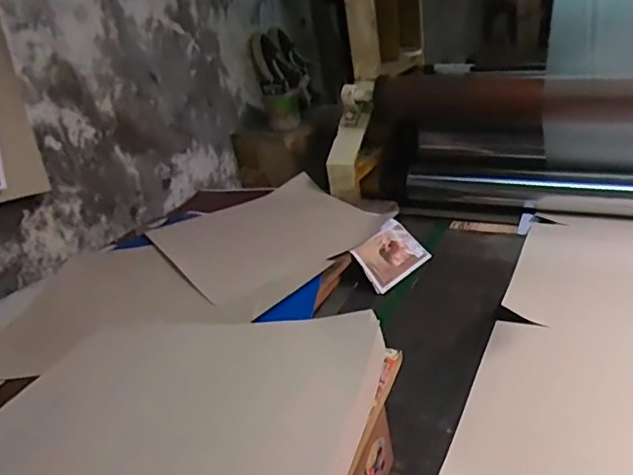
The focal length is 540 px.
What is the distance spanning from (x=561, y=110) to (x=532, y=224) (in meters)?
0.28

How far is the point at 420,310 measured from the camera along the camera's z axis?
43.91 inches

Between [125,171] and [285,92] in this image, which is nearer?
[125,171]

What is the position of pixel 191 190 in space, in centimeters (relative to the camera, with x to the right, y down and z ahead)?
(-33.1, -12.2, 161.6)

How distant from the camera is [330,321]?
73.7cm

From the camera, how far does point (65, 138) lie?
126.9cm

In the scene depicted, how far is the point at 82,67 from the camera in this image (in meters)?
1.28

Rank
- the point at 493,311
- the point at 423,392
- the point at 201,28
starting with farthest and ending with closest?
the point at 201,28, the point at 493,311, the point at 423,392

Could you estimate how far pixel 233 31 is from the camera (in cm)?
168.3

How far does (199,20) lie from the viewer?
1573mm

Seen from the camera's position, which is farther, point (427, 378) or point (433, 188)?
point (433, 188)

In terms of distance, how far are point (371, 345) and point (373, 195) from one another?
0.91m

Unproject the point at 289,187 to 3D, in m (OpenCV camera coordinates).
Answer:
(-0.058, -0.124, 1.465)

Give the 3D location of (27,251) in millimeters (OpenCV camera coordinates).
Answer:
(-576, 38, 1234)

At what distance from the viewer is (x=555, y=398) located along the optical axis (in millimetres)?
815

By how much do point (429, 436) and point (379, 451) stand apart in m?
0.12

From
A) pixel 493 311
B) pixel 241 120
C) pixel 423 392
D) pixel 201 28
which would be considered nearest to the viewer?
pixel 423 392

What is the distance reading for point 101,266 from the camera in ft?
4.18

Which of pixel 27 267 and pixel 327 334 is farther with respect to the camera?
pixel 27 267

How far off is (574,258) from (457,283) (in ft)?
0.97

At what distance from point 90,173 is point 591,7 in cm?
116.4

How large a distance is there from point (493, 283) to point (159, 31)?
3.330 ft

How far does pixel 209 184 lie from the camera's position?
1678mm
